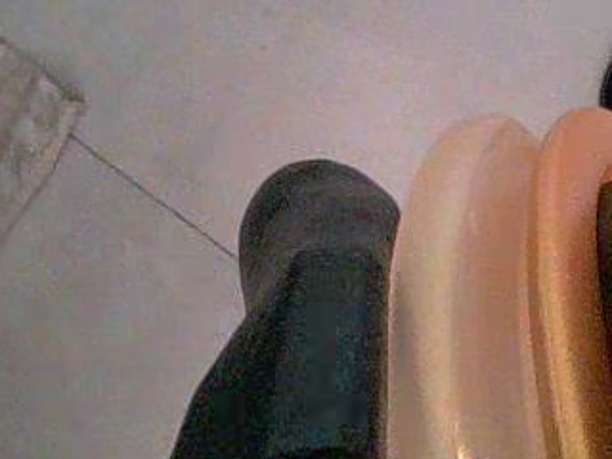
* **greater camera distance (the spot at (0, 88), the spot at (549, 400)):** the spot at (0, 88)
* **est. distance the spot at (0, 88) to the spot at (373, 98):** 37 cm
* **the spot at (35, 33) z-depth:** 76 cm
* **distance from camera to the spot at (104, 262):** 81 cm
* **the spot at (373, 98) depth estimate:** 67 cm
